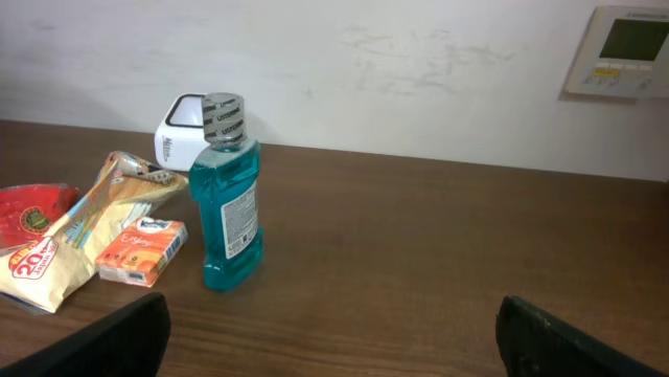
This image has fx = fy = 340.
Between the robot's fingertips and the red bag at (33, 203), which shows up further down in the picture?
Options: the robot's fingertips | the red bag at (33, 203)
the robot's fingertips

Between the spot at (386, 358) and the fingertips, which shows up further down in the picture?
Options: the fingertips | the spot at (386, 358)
the spot at (386, 358)

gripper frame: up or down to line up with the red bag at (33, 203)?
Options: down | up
down

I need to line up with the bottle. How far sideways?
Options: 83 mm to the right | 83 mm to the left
83 mm to the left

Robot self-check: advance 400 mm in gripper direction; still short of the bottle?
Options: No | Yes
No

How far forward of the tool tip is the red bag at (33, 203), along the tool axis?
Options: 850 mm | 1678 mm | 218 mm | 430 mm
218 mm

